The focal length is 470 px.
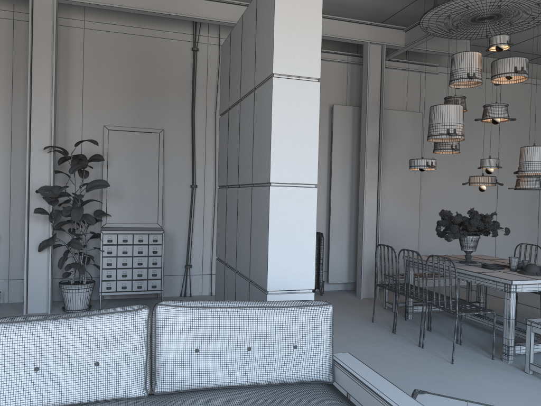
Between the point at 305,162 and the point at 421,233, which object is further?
the point at 421,233

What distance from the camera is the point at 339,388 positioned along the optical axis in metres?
3.74

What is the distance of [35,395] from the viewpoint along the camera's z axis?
7.00ft

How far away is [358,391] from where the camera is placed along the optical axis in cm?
240

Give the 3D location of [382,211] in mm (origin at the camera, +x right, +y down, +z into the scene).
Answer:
(1846, 135, 7739)

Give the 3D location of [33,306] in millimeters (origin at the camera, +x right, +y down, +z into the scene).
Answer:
(-2922, 1271, 5764)

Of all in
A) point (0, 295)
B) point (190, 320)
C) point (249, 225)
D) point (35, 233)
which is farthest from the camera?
point (0, 295)

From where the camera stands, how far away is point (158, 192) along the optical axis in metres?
6.70

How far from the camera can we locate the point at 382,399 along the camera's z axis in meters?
2.18

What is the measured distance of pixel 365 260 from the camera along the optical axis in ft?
23.5

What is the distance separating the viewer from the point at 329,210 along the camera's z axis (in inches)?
301

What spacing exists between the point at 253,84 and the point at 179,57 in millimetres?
3268

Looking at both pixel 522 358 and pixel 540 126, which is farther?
pixel 540 126

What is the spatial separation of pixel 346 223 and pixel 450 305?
3.18m

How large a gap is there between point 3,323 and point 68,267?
3.90 m

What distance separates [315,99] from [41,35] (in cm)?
399

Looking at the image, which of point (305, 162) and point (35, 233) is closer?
point (305, 162)

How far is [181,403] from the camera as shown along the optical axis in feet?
7.33

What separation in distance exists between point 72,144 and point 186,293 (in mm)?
2660

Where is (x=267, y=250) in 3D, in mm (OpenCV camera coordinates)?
(-22, 362, 3549)

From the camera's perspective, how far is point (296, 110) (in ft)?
11.8

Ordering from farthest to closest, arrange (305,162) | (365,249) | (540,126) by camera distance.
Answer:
(540,126), (365,249), (305,162)

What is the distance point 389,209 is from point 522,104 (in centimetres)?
353
